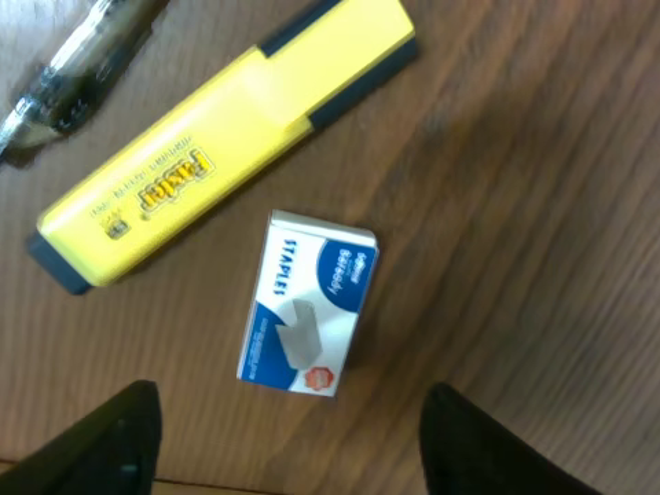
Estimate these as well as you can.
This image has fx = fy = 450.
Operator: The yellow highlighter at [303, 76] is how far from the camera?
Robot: 10.7 centimeters
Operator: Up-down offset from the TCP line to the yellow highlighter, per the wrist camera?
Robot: Up by 6.2 centimeters
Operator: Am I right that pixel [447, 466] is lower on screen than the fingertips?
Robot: Yes
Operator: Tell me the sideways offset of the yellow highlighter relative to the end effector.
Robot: Right by 0.5 centimeters
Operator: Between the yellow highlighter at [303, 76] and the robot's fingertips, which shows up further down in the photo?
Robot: The robot's fingertips
